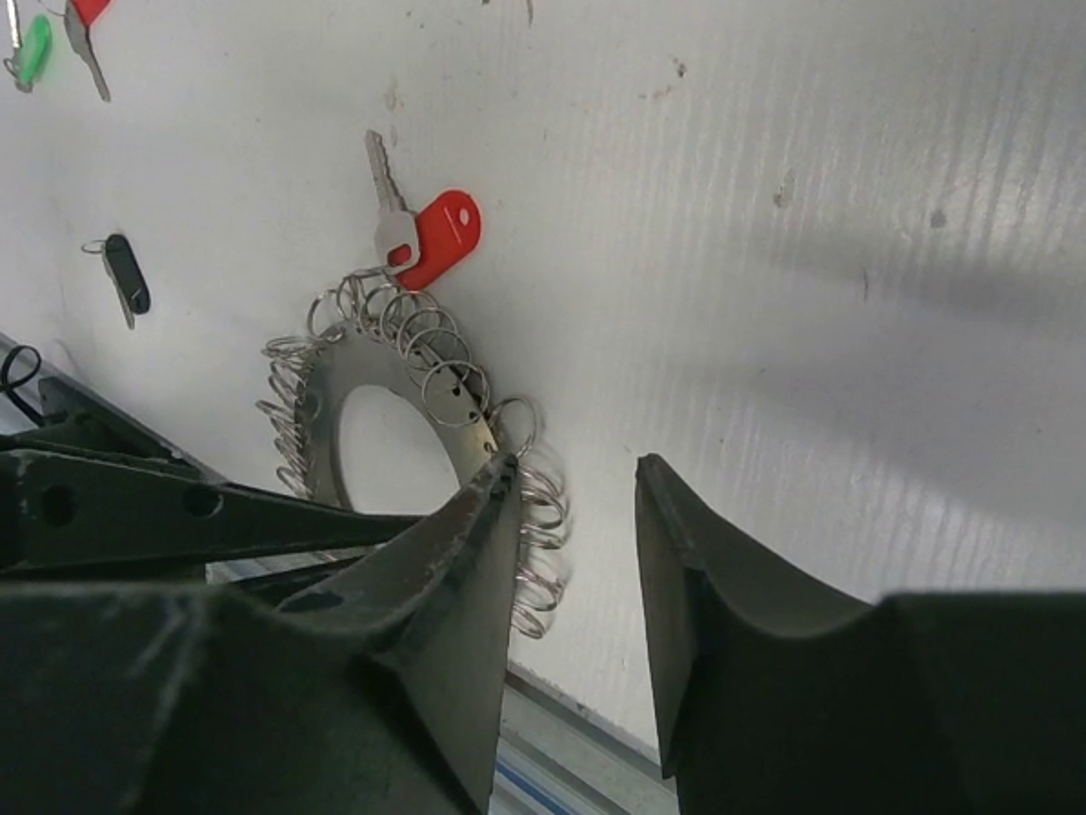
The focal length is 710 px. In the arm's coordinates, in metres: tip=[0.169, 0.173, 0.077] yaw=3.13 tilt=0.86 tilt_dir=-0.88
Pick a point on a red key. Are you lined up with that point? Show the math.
Red key: at (450, 222)
Where the gripper would land if it went straight down: (713, 400)
Error right in the image ~ -0.101 m
Error up in the image ~ 0.046 m
Image right, in the arm's axes = (cos(yaw), sin(yaw)) = (cos(3.13), sin(3.13)) = (-1.000, 0.012)
Image up, in the arm's axes = (-sin(yaw), cos(yaw)) = (-0.012, -1.000)
Move = error right * image right + error up * image up = -0.101 * (-1.000, 0.012) + 0.046 * (-0.012, -1.000) = (0.100, -0.047) m
New position = tip + move = (0.169, 0.173) + (0.100, -0.047) = (0.269, 0.126) m
Length of the move = sqrt(0.100**2 + (-0.047)**2) = 0.110 m
Lined up (within 0.02 m)? 0.110 >= 0.02, so no
